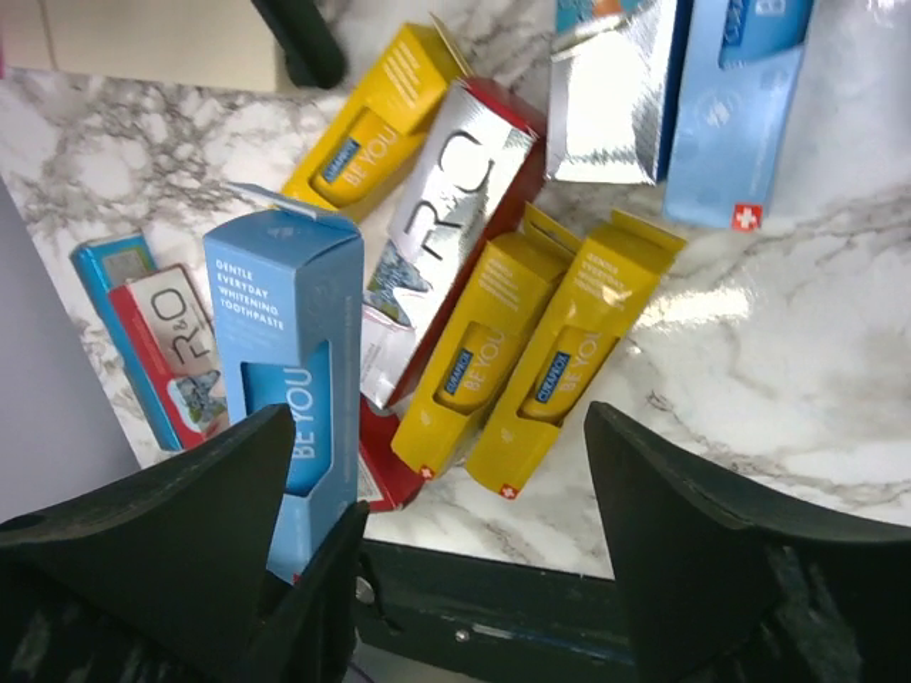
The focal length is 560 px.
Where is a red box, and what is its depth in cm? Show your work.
Pixel: (387, 484)
Opposite edges: (390, 414), (390, 510)
Span in pixels = 510 - 414 = 96 px
True span ~ 6.3 cm
Depth = focal length * true span / span in pixels = 560 * 6.3 / 96 = 36.8 cm
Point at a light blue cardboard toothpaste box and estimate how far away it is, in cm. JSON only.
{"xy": [286, 263], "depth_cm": 15.8}
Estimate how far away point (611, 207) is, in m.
0.266
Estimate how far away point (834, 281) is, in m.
0.230
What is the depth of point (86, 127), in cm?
46.5
